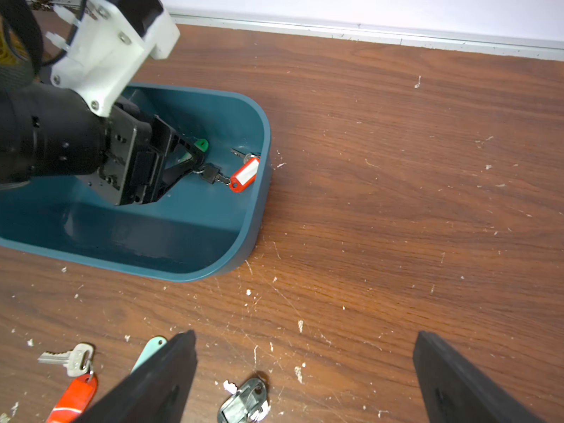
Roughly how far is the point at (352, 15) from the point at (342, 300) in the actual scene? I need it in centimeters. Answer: Roughly 35.5 centimeters in a straight line.
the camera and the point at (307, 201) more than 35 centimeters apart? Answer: No.
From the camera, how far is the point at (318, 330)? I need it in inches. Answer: 8.7 inches from the camera.
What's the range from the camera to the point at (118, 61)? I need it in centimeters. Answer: The depth is 17.3 centimeters.
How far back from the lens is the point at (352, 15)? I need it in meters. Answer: Its depth is about 0.329 meters.
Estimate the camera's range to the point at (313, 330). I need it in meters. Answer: I'd say 0.222 meters.
